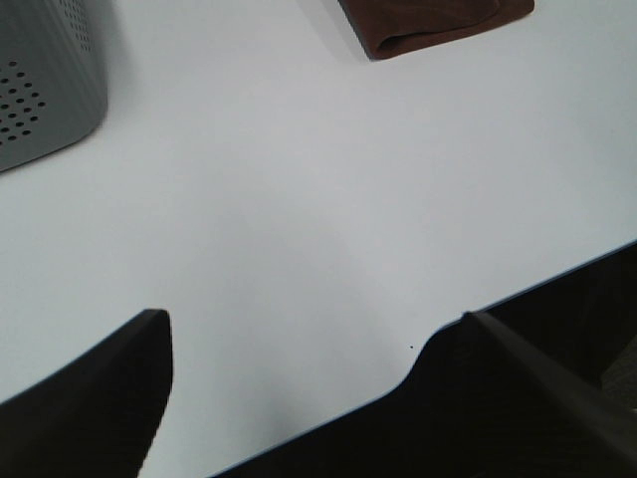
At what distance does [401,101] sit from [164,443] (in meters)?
0.325

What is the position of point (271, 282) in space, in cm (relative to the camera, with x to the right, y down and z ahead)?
(-3.3, 4.8, 35.9)

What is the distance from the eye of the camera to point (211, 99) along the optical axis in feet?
1.426

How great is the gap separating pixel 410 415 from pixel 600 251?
0.639ft

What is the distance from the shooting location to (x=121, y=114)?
42.3 centimetres

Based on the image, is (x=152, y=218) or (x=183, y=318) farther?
(x=152, y=218)

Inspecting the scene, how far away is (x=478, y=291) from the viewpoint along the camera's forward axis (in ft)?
1.183

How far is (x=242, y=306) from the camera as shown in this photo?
35.0cm

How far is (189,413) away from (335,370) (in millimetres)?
98

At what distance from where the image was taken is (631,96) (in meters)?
0.450

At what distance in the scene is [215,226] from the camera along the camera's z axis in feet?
1.240

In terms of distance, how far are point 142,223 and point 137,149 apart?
0.069 m

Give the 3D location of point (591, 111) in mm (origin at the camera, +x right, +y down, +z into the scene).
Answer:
(244, -94, 440)

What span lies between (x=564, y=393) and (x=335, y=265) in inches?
11.22

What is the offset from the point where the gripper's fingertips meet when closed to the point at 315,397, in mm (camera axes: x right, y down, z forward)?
(-1, 87, 203)

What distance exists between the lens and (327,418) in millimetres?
319

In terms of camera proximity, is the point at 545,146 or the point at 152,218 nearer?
the point at 152,218

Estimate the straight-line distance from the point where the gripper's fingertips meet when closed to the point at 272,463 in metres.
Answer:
0.226

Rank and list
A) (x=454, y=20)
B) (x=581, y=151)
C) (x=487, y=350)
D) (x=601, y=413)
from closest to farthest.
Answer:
1. (x=601, y=413)
2. (x=487, y=350)
3. (x=581, y=151)
4. (x=454, y=20)

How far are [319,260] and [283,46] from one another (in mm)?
220

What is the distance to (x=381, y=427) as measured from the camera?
0.320 metres

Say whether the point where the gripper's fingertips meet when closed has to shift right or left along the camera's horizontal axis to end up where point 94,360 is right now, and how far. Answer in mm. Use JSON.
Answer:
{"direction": "left", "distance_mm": 40}

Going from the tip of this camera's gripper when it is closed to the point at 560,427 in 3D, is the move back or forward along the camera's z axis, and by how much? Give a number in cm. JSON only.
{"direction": "back", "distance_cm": 4.4}

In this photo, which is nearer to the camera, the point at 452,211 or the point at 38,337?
the point at 38,337

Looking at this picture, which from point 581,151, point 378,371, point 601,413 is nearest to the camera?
point 601,413

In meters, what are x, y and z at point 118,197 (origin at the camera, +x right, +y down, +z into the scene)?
(-0.155, -0.015, 0.387)

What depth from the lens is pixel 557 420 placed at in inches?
3.05
